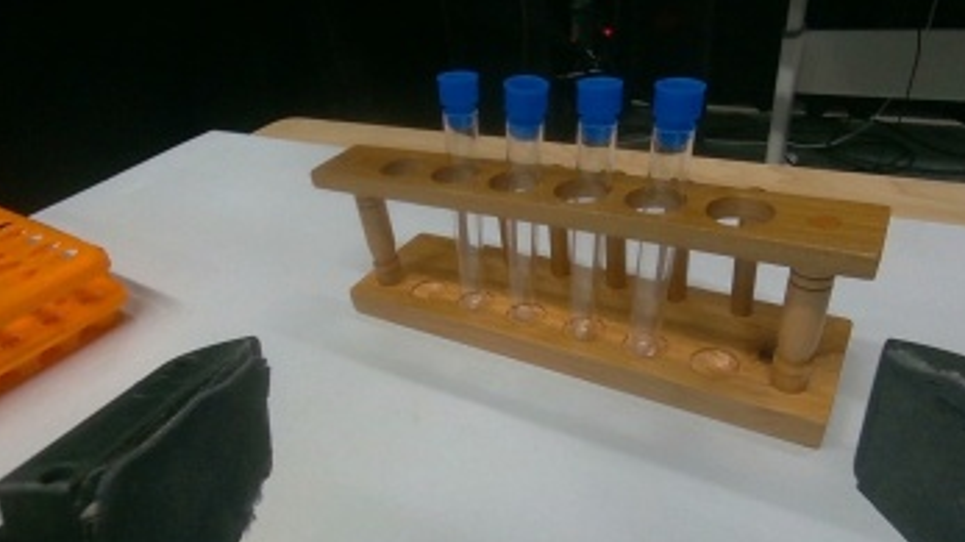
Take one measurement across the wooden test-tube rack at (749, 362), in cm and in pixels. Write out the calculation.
Physical size ≈ 25.3 cm
Opposite edges: (312, 174), (850, 327)
Size in pixels = √((850 - 312)² + (327 - 174)²) = 559 px
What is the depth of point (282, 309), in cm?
35.5
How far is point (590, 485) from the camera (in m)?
0.230
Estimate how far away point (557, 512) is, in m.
0.223
